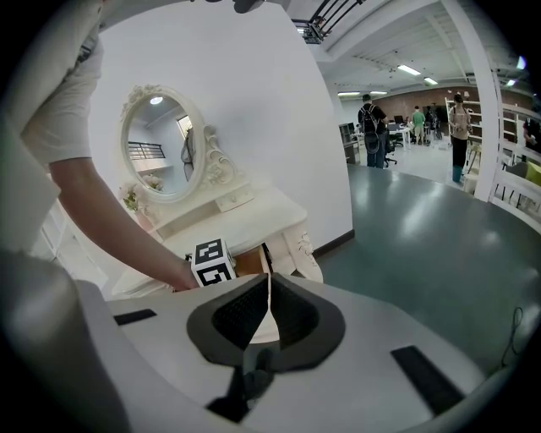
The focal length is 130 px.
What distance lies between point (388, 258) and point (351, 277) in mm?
368

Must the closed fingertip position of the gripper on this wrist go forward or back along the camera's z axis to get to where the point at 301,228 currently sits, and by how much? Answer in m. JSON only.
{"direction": "forward", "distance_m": 0.247}

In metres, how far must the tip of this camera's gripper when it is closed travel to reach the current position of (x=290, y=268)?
0.35

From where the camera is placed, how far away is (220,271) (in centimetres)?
21.7

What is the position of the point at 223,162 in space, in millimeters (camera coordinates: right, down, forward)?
(-239, -251, 585)

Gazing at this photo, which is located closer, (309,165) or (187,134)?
(187,134)

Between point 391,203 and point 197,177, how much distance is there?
79.64 inches

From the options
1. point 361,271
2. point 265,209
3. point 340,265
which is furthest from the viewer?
point 340,265

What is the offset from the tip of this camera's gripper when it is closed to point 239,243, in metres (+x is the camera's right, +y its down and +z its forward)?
(-0.079, 0.025, 0.221)

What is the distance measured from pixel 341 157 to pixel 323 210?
379 mm

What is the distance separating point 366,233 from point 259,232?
121.1cm

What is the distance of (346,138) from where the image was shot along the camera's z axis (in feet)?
11.14

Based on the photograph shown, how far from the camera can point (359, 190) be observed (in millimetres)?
1763

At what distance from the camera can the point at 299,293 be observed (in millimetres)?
74

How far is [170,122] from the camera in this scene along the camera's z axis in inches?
18.42

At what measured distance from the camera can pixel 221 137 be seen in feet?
1.78

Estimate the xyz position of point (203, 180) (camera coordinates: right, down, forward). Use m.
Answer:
(-0.350, -0.168, 0.594)

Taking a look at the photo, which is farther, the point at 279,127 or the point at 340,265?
the point at 340,265

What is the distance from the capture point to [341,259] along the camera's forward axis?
0.96 metres

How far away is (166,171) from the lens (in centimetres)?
56.0

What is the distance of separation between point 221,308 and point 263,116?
0.73 metres

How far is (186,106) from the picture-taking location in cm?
43.5

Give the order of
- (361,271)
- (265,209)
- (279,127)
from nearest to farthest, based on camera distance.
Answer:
1. (265,209)
2. (279,127)
3. (361,271)

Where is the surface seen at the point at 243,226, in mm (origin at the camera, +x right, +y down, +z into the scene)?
(-91, 40, 402)

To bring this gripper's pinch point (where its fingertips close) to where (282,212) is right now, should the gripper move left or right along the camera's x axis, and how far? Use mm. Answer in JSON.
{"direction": "right", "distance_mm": 39}

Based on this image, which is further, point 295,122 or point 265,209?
point 295,122

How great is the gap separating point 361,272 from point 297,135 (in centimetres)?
103.7
